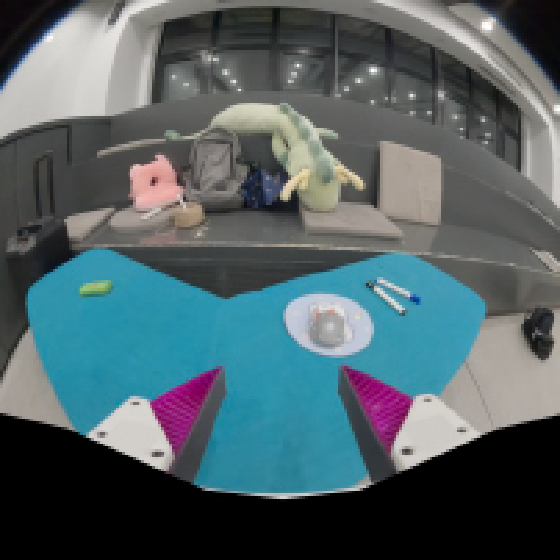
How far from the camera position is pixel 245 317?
1.712 ft

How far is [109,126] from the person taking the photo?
1352 millimetres

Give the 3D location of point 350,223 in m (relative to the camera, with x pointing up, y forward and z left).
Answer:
(0.253, 1.029, -0.314)

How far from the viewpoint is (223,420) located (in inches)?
12.29

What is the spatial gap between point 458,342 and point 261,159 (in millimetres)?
1230

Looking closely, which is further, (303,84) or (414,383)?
(303,84)

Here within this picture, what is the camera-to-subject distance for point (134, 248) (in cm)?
83.4

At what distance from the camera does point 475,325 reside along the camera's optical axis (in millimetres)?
512

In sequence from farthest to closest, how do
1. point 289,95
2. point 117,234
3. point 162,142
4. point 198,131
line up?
1. point 198,131
2. point 289,95
3. point 162,142
4. point 117,234

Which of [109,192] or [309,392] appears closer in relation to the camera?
[309,392]

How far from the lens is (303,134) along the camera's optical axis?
3.350 ft

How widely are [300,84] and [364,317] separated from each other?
8.835 ft

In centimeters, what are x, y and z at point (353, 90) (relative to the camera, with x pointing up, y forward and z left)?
(216.6, 202.1, -82.9)

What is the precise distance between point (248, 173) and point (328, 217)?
0.48m

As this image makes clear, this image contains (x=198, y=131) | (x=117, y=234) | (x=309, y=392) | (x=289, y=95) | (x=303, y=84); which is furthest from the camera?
(x=303, y=84)

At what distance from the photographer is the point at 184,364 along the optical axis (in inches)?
15.59

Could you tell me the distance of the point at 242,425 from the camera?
0.31 metres

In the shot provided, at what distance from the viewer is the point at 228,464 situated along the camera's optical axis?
25.1cm

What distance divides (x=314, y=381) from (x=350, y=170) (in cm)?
124.5

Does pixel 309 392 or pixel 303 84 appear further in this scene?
pixel 303 84

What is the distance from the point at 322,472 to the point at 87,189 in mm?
1878

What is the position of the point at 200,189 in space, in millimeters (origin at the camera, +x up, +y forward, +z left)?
(446, 1103, 393)

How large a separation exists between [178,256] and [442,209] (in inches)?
64.10
